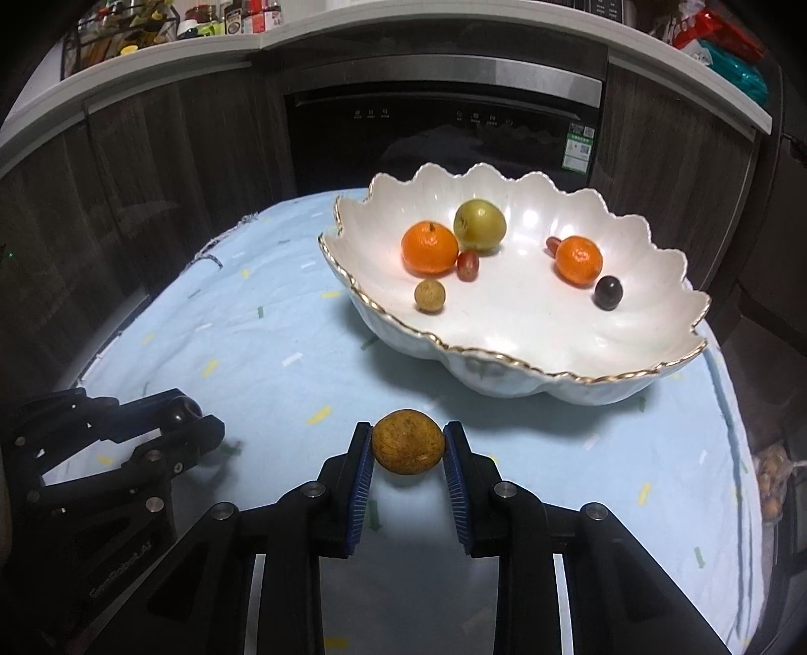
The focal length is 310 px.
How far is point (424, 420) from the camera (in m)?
0.111
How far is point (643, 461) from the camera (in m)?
0.136
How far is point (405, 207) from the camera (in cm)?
26.7
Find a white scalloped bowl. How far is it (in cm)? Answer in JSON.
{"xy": [517, 330], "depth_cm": 20.4}
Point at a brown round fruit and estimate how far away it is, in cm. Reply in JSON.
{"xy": [407, 442], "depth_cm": 10.5}
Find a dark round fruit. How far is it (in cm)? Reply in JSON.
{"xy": [609, 287], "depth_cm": 20.9}
